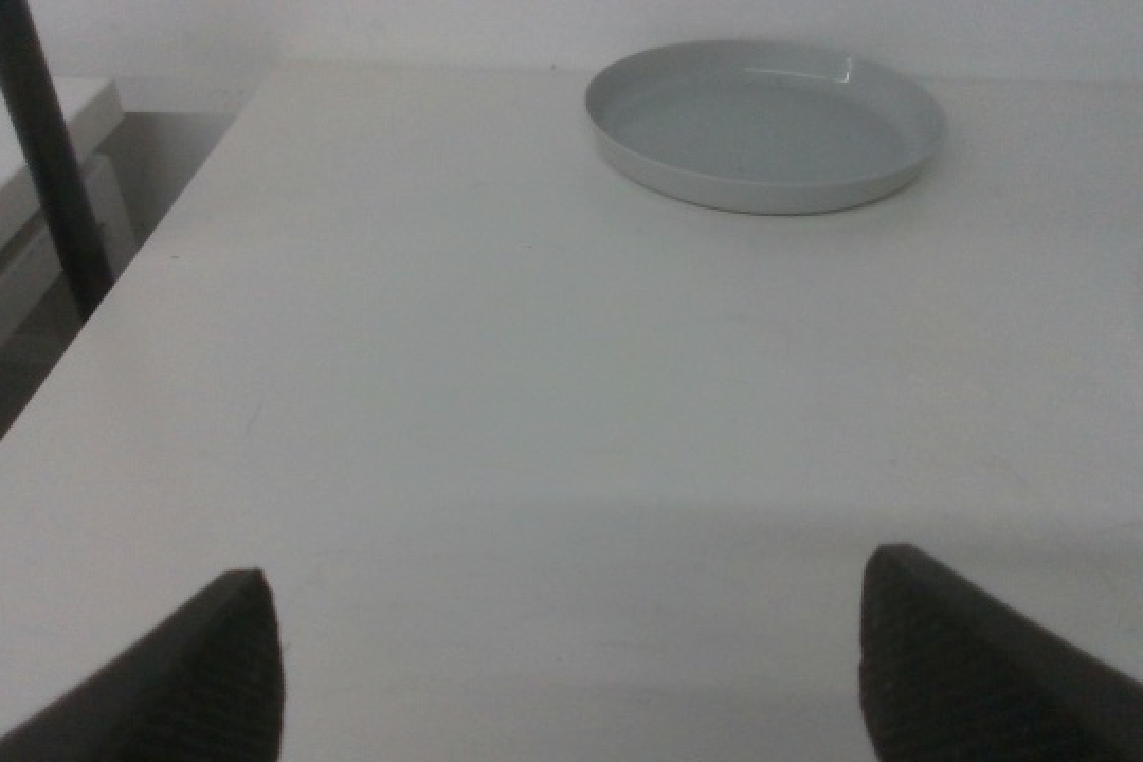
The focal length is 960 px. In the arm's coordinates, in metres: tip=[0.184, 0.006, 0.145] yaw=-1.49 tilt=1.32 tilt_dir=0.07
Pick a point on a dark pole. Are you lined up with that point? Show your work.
Dark pole: pixel (34, 128)
Going straight down, the gripper lands: below the image
Offset right in the image ≈ -0.198 m
Offset up in the image ≈ 0.285 m
Image right, in the arm's axes = (cos(yaw), sin(yaw)) = (cos(-1.49), sin(-1.49)) = (0.081, -0.997)
Image up, in the arm's axes = (-sin(yaw), cos(yaw)) = (0.997, 0.081)
Move = offset right * image right + offset up * image up = -0.198 * (0.081, -0.997) + 0.285 * (0.997, 0.081) = (0.268, 0.220) m
Goal = tip + move = (0.184, 0.006) + (0.268, 0.220) = (0.452, 0.226) m
Length of the move = sqrt(0.268^2 + 0.220^2) = 0.347 m
Lined up (within 0.02 m)? 0.347 >= 0.02, so no
